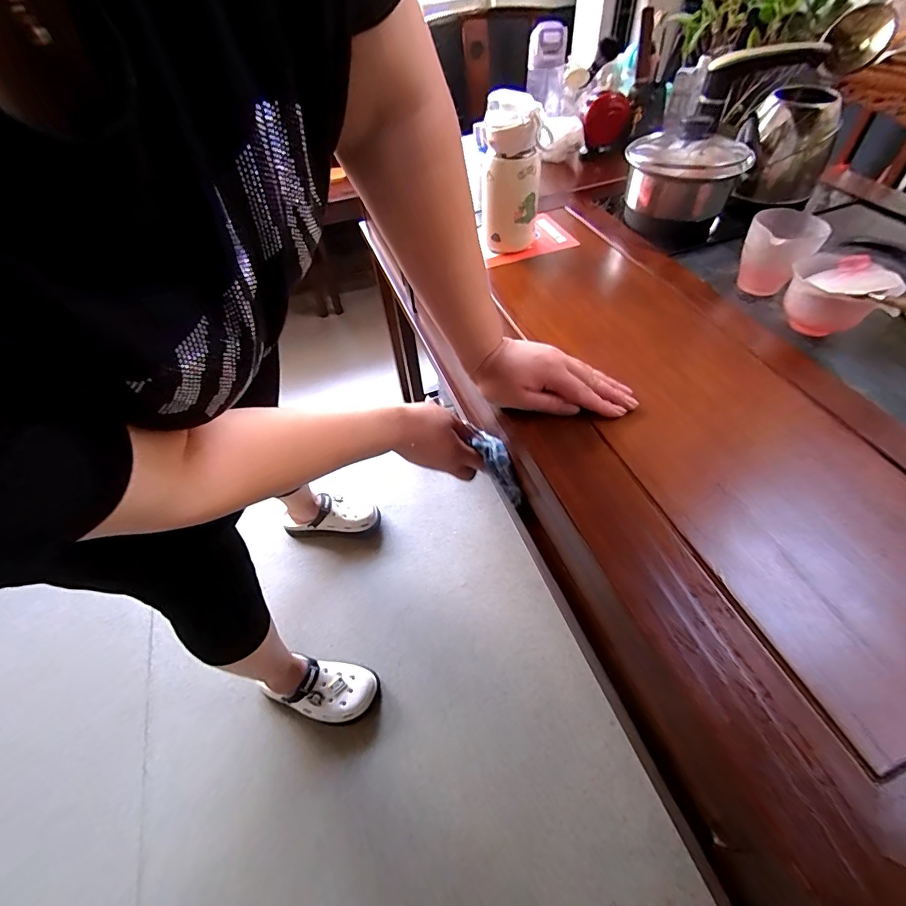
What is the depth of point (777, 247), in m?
0.499
